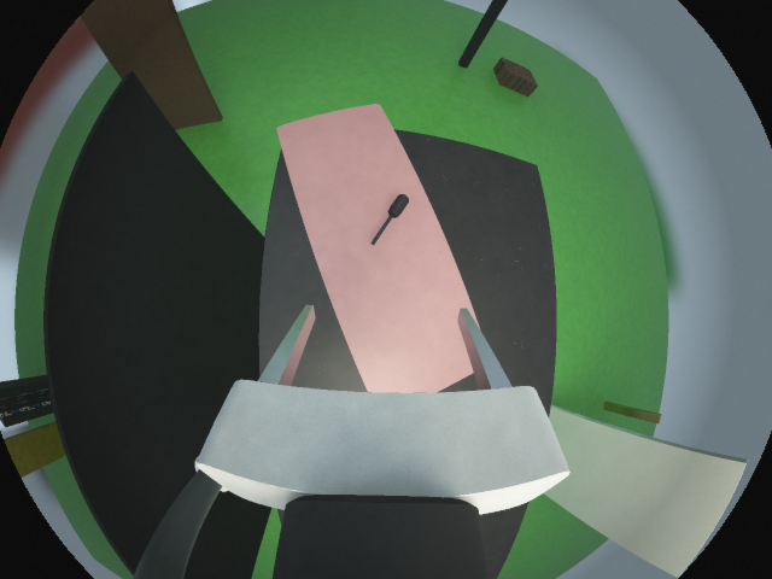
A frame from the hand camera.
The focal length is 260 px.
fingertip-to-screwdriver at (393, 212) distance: 28 cm
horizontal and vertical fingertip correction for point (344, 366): left 7 cm; down 20 cm
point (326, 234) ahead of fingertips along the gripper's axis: 26 cm
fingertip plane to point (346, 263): 24 cm
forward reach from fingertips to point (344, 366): 14 cm
